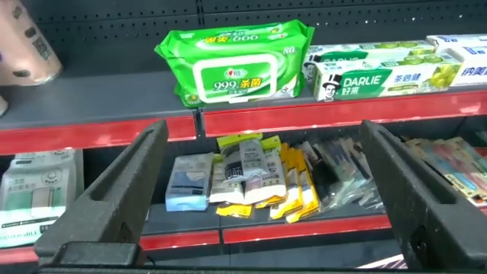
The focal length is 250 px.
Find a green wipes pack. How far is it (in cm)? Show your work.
Location: (236, 63)
Edge pixels: (172, 69), (303, 58)
Apparent size = √((303 − 172)² + (69 − 58)²) = 131 px
Physical size ≈ 17.9 cm
Depth = focal length × physical size ÷ apparent size = 250 × 17.9 ÷ 131 = 34.2 cm
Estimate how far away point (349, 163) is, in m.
0.78
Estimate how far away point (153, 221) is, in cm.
70.0
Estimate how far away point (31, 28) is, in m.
0.43
